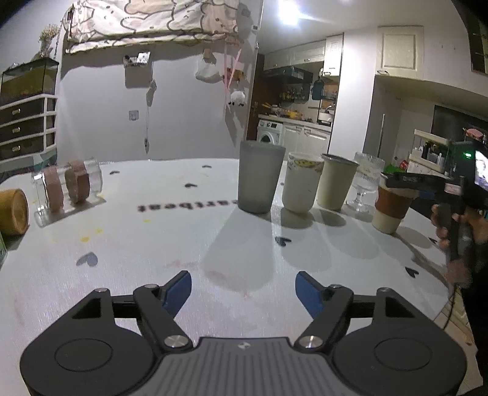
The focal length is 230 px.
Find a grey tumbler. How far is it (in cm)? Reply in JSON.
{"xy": [260, 160], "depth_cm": 33.7}
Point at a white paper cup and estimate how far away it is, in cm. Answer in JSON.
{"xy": [304, 168], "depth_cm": 35.6}
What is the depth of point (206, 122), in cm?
119.4
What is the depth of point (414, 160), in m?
1.31
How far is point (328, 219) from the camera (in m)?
0.40
